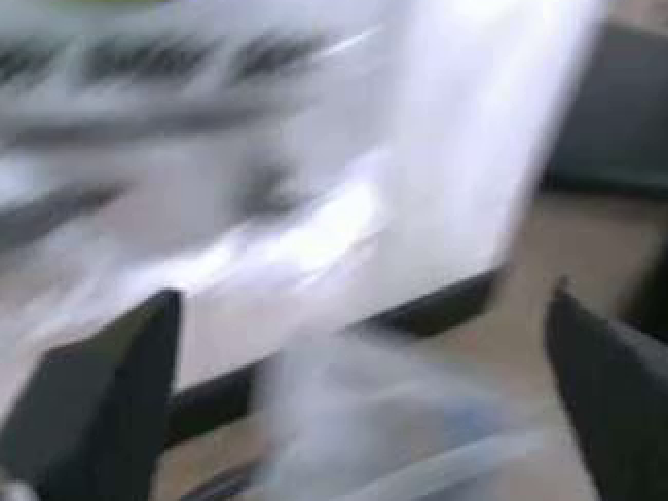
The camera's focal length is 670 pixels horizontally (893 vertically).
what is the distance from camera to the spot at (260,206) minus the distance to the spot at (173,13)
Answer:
About 7.5 cm further away.
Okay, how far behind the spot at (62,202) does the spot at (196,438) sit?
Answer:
Looks like 24.4 cm.
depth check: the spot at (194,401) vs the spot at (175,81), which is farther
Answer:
It would be the spot at (194,401).
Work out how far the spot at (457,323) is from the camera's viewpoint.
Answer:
The spot at (457,323) sits about 81.4 cm away.
